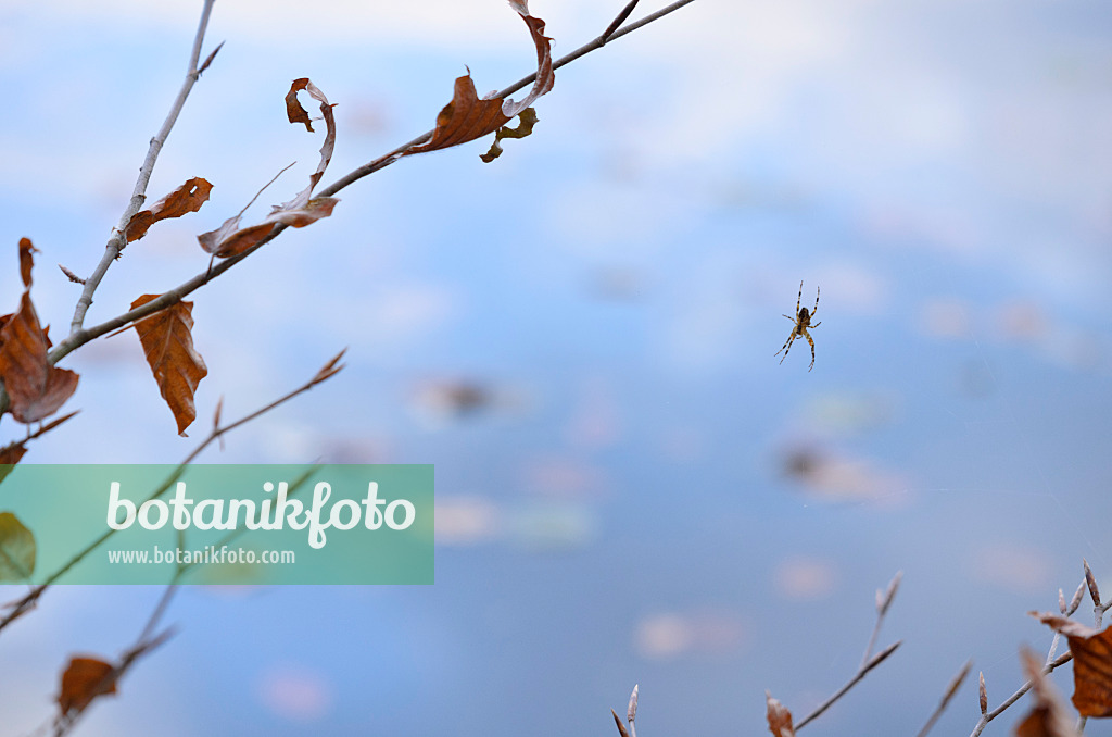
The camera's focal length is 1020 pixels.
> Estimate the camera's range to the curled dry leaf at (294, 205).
Maybe 13.2 inches.
